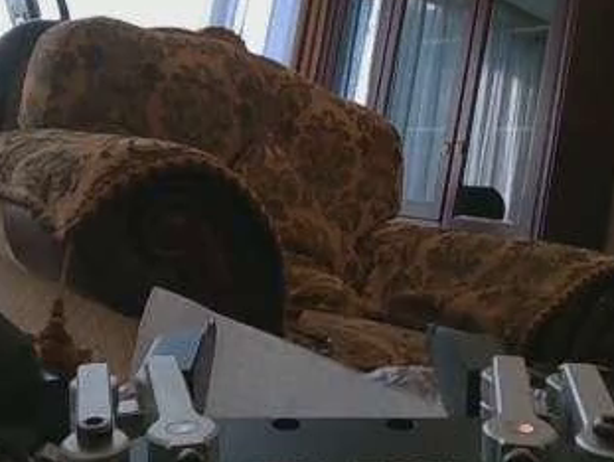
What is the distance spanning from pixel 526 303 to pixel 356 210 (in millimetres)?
539

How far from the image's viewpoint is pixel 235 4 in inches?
148.88

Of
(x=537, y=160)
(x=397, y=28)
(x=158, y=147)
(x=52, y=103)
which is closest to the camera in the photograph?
(x=158, y=147)

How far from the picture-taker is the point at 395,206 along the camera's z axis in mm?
1935

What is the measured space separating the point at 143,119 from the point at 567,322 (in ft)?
2.86

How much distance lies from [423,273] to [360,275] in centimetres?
14.6

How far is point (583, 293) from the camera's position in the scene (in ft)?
4.66

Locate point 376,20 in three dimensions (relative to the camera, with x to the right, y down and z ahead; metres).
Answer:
(0.322, -0.991, 3.579)

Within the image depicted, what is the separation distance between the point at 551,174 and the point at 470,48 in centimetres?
66.6

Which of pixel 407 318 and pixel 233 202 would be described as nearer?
pixel 233 202

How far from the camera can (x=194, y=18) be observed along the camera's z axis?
141.37 inches

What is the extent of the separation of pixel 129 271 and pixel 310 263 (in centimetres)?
71.1

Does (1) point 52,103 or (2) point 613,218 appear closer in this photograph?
(1) point 52,103

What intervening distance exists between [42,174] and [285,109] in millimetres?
893

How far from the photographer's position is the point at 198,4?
3.67 metres

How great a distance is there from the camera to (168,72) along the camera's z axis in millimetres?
1536

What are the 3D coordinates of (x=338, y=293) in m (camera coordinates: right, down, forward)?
(0.059, 0.118, 1.507)

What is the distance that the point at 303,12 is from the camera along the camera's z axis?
12.882ft

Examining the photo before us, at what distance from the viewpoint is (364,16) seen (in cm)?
371.6

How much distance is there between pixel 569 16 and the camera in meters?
2.74

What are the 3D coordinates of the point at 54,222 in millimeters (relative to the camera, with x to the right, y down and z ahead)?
(-278, -10, 842)

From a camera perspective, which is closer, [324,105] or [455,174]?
[324,105]

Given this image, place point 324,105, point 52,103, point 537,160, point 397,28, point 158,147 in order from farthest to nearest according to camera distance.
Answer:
point 397,28 > point 537,160 > point 324,105 > point 52,103 > point 158,147
